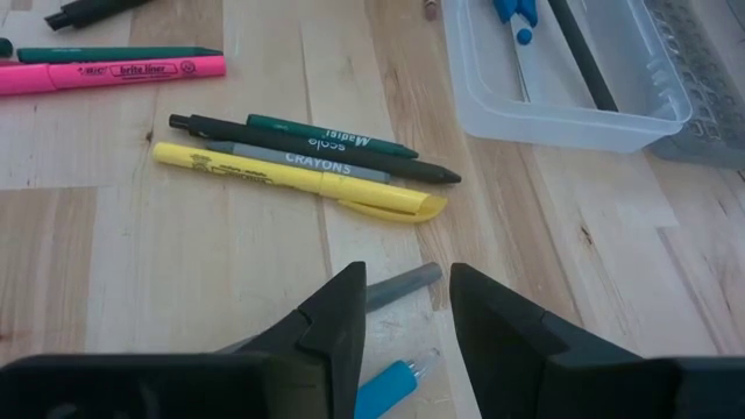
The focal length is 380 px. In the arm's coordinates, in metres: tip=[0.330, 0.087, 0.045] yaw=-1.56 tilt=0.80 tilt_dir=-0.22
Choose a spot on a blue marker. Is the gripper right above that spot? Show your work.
Blue marker: pixel (390, 388)
Spot straight below the gripper: (365, 312)
Error right in the image ≈ 0.008 m
Error up in the image ≈ -0.030 m
Image right, in the arm's axes = (cos(yaw), sin(yaw)) = (cos(-1.56), sin(-1.56)) = (0.011, -1.000)
Image up, in the arm's axes = (-sin(yaw), cos(yaw)) = (1.000, 0.011)
Move = error right × image right + error up × image up = 0.008 × (0.011, -1.000) + (-0.030) × (1.000, 0.011) = (-0.030, -0.008) m
Target = tip + move = (0.330, 0.087) + (-0.030, -0.008) = (0.300, 0.079) m
Length of the move = √((-0.030)² + (-0.008)²) = 0.031 m
Lined up (within 0.02 m)? 0.031 ≥ 0.02, so no
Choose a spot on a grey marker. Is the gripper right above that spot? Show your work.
Grey marker: pixel (402, 283)
Spot straight below the gripper: (365, 312)
Error right in the image ≈ 0.016 m
Error up in the image ≈ 0.014 m
Image right, in the arm's axes = (cos(yaw), sin(yaw)) = (cos(-1.56), sin(-1.56)) = (0.011, -1.000)
Image up, in the arm's axes = (-sin(yaw), cos(yaw)) = (1.000, 0.011)
Move = error right × image right + error up × image up = 0.016 × (0.011, -1.000) + 0.014 × (1.000, 0.011) = (0.014, -0.016) m
Target = tip + move = (0.330, 0.087) + (0.014, -0.016) = (0.344, 0.071) m
Length of the move = √(0.014² + (-0.016)²) = 0.021 m
Lined up (within 0.02 m)? 0.021 ≥ 0.02, so no
